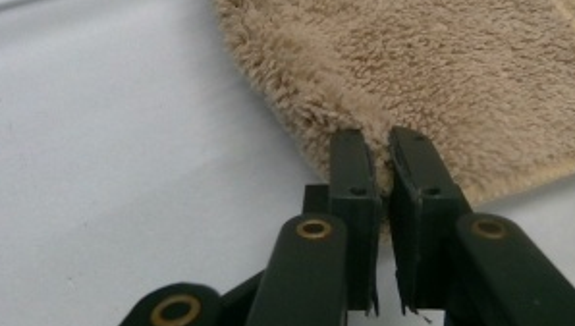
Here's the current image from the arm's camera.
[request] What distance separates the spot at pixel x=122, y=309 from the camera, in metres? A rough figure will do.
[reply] ~0.11 m
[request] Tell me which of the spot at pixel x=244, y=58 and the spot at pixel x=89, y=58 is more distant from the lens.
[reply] the spot at pixel x=89, y=58
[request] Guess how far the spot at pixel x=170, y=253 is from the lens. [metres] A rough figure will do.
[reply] ~0.11 m
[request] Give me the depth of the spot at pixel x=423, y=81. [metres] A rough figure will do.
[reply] ~0.11 m
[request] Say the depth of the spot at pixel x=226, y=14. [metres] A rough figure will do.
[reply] ~0.12 m
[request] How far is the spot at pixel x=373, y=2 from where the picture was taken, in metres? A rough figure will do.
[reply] ~0.13 m
